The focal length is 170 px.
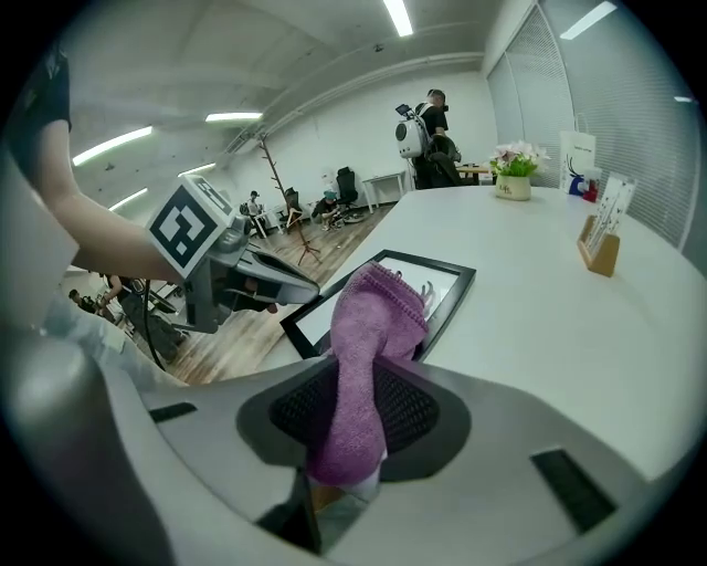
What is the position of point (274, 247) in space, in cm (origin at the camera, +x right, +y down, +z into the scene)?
(-196.2, -76.8, 372.5)

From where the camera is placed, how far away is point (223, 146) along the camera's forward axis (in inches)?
138.43

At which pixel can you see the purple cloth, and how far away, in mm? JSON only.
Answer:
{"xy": [377, 317], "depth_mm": 119}

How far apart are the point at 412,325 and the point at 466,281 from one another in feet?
0.354

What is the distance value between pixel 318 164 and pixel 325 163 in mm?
206

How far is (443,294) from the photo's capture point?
0.172 metres

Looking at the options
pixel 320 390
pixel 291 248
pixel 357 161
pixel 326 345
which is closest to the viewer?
pixel 320 390

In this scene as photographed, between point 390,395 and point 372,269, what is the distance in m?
0.089

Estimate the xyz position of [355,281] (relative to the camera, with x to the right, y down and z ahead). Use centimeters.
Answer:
(-0.1, 0.2, 13.1)

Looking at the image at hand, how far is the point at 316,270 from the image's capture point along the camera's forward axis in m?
2.137

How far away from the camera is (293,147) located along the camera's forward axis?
12.915ft

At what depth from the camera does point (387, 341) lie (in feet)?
0.381

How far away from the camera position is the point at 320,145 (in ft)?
12.161

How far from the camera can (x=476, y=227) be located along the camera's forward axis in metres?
0.302

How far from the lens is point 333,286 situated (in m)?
0.237

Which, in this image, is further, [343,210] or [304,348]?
[343,210]

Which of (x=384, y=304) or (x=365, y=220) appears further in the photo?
(x=365, y=220)
